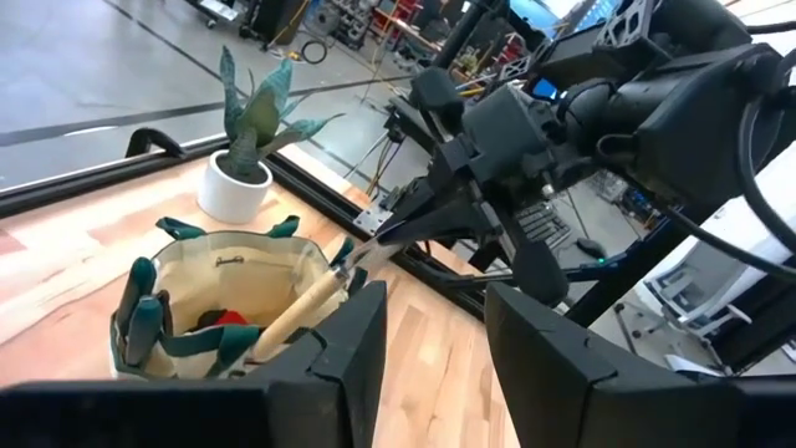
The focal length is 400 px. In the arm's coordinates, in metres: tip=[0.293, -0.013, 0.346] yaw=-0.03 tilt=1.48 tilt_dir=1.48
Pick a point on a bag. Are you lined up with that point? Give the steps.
Bag: pixel (224, 269)
Where the gripper would land, going straight down: below the image
Error right in the image ≈ -0.076 m
Error up in the image ≈ 0.255 m
Image right, in the arm's axes = (cos(yaw), sin(yaw)) = (cos(-0.03), sin(-0.03)) = (1.000, -0.030)
Image up, in the arm's axes = (-sin(yaw), cos(yaw)) = (0.030, 1.000)
Move = error right · image right + error up · image up = -0.076 · (1.000, -0.030) + 0.255 · (0.030, 1.000) = (-0.068, 0.257) m
Goal = tip + move = (0.293, -0.013) + (-0.068, 0.257) = (0.225, 0.244) m
Length of the move = √((-0.068)² + 0.257²) = 0.266 m
Lined up (within 0.02 m)? 0.266 ≥ 0.02, so no
